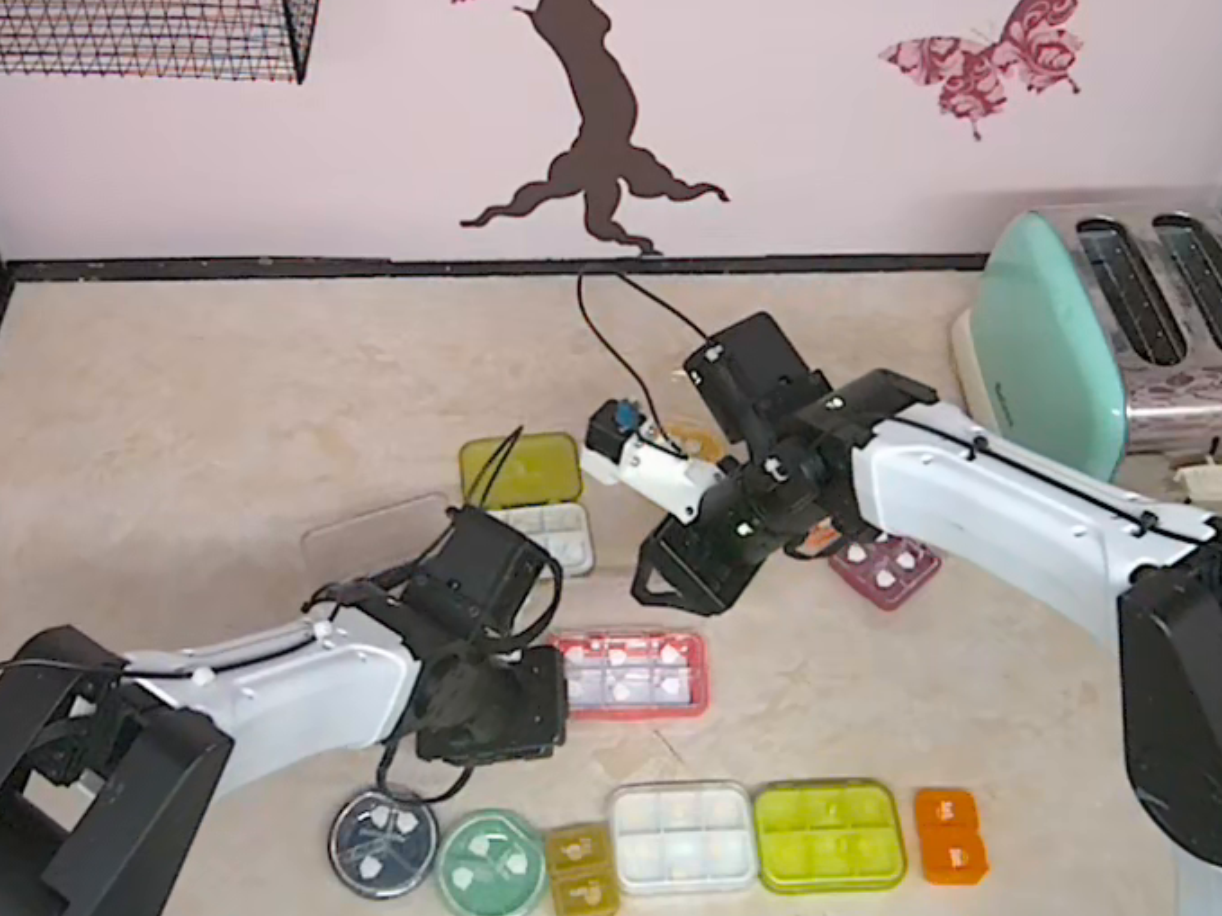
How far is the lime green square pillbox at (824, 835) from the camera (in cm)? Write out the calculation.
Opposite edges: (749, 835), (900, 835)
Actual size ~ 10.2 cm
Size in pixels = 900 - 749 = 151 px
Focal length ~ 1310 px
Depth = focal length * actual size / size in pixels = 1310 * 10.2 / 151 = 88.5 cm
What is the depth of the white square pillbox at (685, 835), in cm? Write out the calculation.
Opposite edges: (614, 835), (756, 835)
Actual size ~ 9.6 cm
Size in pixels = 756 - 614 = 142 px
Depth = focal length * actual size / size in pixels = 1310 * 9.6 / 142 = 88.6 cm
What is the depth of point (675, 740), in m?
0.936
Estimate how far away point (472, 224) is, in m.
1.244
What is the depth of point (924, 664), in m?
0.977
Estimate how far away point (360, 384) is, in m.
1.148
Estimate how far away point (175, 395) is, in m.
1.143
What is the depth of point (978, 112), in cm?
118.1
